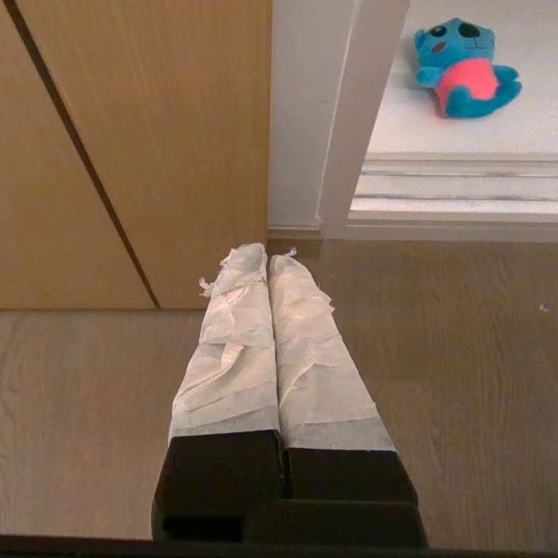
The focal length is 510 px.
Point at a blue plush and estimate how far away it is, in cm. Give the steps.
Position in the image: (477, 86)
Edge pixels: (428, 87), (494, 48)
Span in the image = √((494 − 428)² + (87 − 48)²) = 77 px
True span ≈ 11.2 cm
Distance = focal length × true span ÷ span in the image = 510 × 11.2 ÷ 77 = 74.2 cm
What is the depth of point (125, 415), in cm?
72.4
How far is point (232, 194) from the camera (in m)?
0.488
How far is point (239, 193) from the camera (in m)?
0.485
